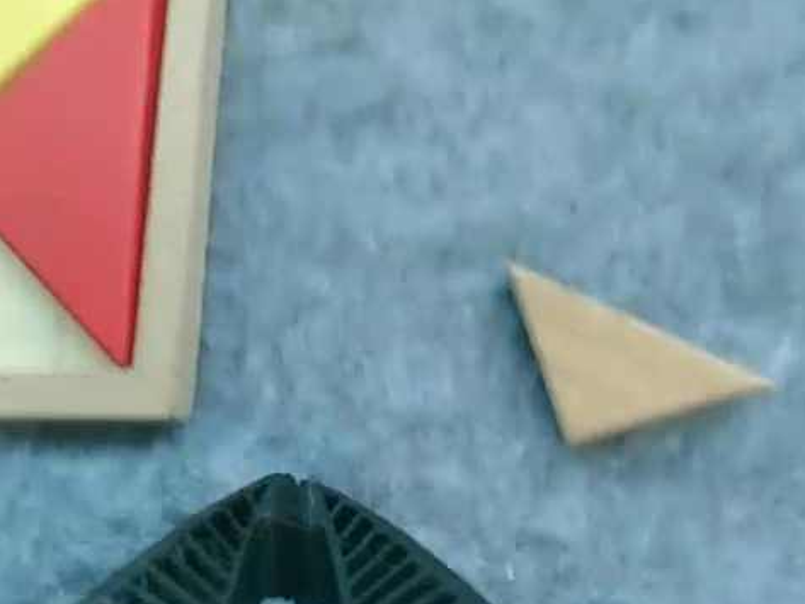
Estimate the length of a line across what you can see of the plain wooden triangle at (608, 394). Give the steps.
Actual size ≈ 2.2 cm
Edges: (587, 443), (642, 322)
Apparent size = √((642 - 587)² + (443 - 322)²) = 133 px
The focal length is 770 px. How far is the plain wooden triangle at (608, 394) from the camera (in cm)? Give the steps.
Distance from the camera = focal length · actual size / apparent size = 770 · 2.2 / 133 = 12.7 cm
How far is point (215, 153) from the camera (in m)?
0.162
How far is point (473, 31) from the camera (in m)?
0.157
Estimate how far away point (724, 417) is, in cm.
13.2
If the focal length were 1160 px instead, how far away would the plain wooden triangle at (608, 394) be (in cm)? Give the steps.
Distance from the camera = focal length · actual size / apparent size = 1160 · 2.2 / 133 = 19.2 cm
